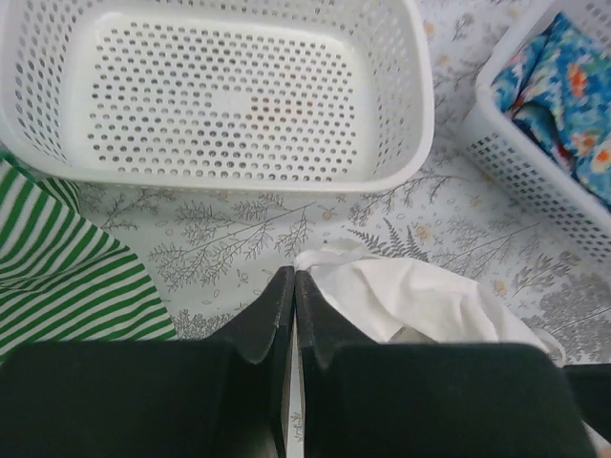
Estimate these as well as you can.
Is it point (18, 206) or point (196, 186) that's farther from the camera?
point (196, 186)
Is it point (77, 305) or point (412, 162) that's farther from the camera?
point (412, 162)
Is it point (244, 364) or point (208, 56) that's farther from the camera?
point (208, 56)
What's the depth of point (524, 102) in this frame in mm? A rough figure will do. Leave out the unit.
395
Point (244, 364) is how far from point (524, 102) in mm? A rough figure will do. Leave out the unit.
457
